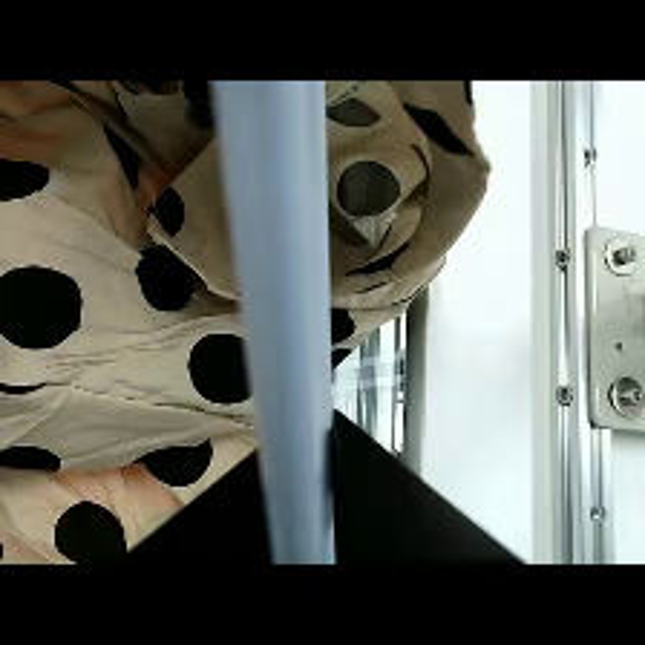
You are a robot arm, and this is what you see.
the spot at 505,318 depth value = 0.330m
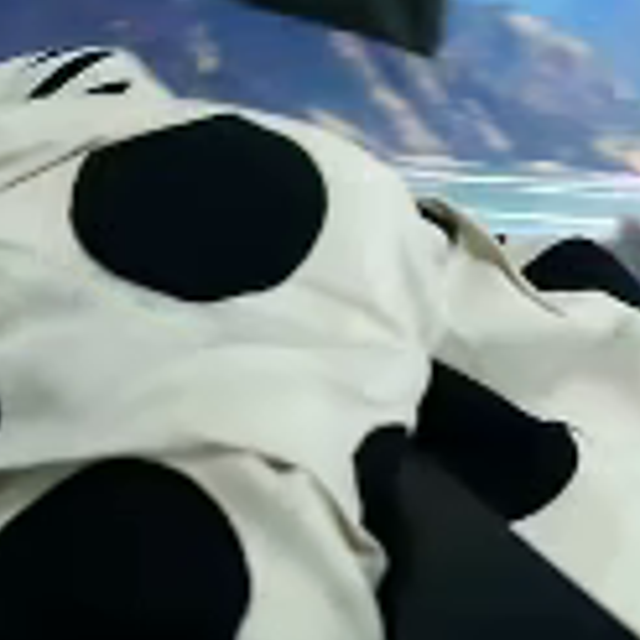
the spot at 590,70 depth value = 0.718m
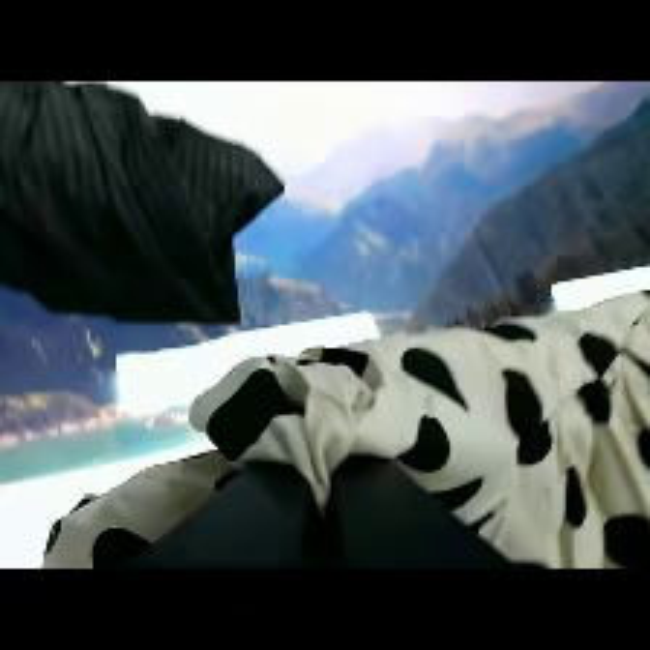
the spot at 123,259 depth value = 0.564m
